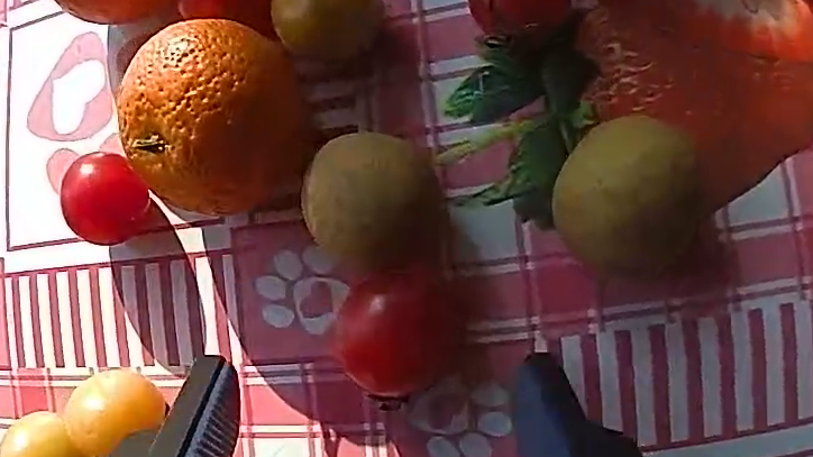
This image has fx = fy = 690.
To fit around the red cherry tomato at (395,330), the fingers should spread 2.4 centimetres.
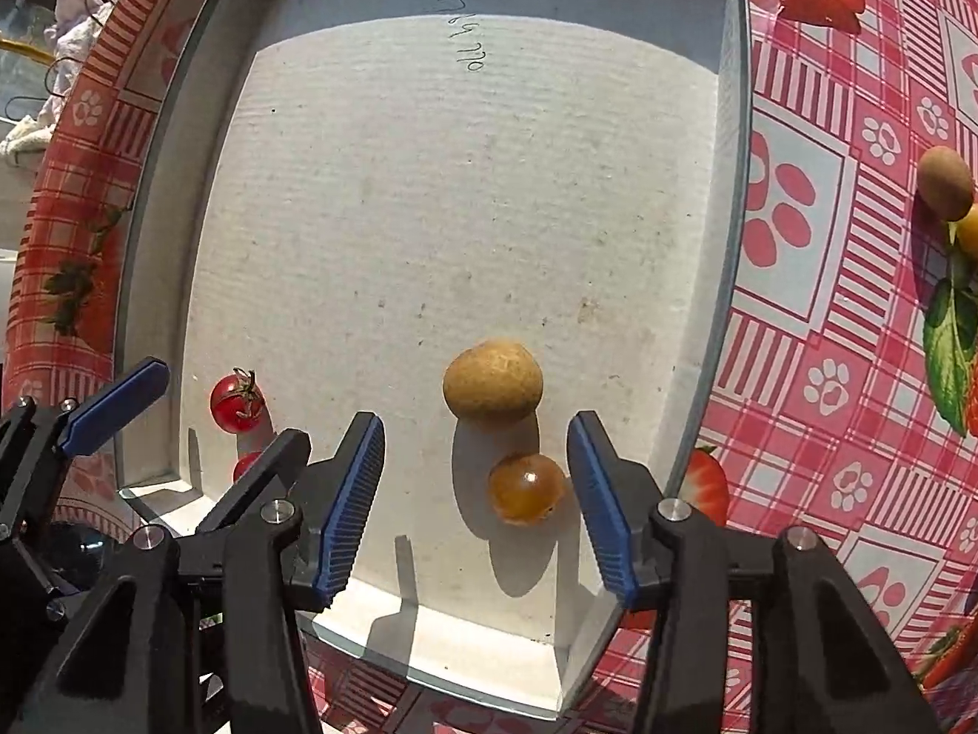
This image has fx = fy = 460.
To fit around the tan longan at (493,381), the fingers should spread 2.8 centimetres.
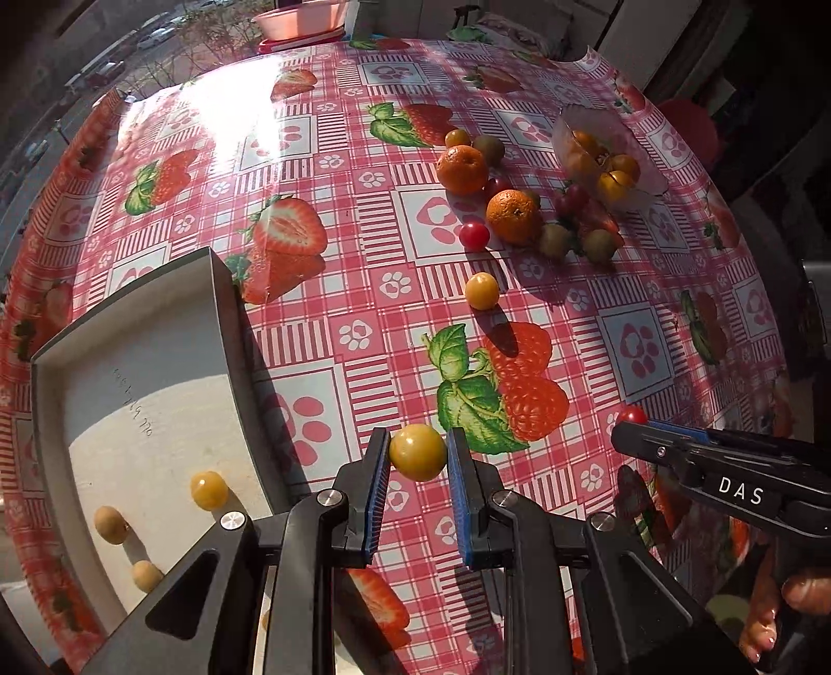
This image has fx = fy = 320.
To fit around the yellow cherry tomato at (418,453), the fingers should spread 2.2 centimetres.
